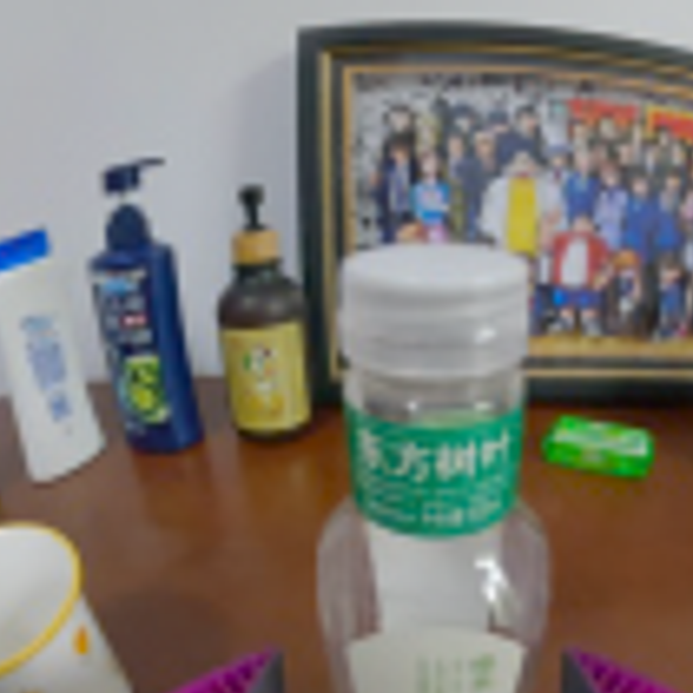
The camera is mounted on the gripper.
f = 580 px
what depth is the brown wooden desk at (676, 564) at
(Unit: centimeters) I'd say 29.0 cm.
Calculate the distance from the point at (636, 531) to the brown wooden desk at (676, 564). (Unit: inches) Looks like 1.5 in.
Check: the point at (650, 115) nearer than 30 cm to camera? no
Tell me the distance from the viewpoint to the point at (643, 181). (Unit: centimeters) Approximately 45.9 cm.
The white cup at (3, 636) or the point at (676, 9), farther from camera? The point at (676, 9) is more distant.
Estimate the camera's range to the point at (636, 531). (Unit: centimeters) Looks like 32.6 cm.
